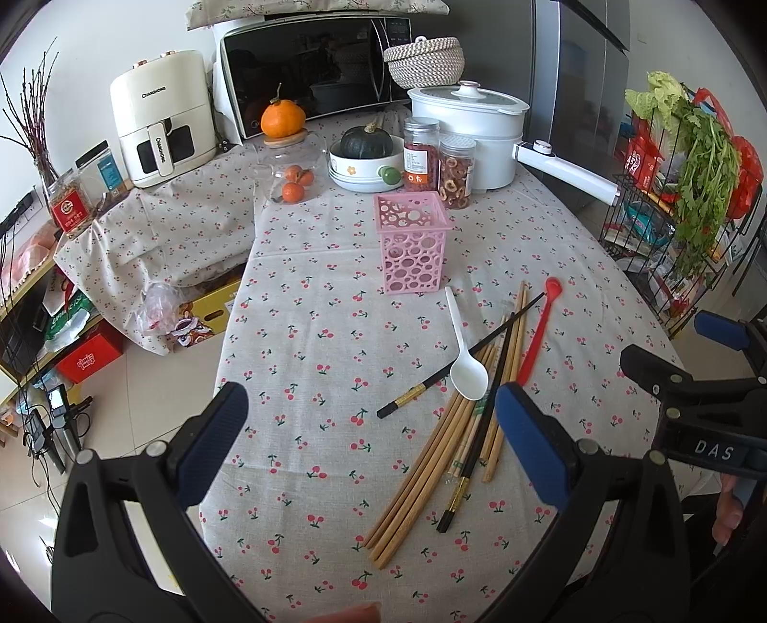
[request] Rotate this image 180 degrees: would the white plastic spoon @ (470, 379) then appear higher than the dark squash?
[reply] yes
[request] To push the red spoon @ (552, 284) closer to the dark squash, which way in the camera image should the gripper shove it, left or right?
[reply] left
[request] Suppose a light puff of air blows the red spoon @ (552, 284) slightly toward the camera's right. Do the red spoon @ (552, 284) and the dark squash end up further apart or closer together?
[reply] further apart
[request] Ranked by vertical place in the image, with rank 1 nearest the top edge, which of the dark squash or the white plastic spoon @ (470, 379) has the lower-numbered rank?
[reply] the dark squash
